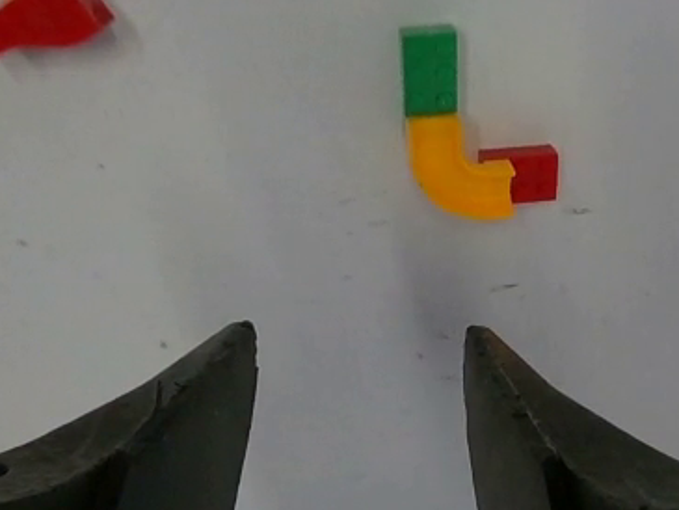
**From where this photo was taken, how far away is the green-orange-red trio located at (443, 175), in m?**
Somewhere near 0.218 metres.

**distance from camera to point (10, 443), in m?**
Point (10, 443) sits about 0.286 metres away.

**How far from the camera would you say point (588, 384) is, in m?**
0.277 metres.

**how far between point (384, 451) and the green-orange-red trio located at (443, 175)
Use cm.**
About 12.6 centimetres, straight-line.

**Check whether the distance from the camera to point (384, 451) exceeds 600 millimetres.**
no

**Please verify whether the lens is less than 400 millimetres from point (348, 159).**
yes

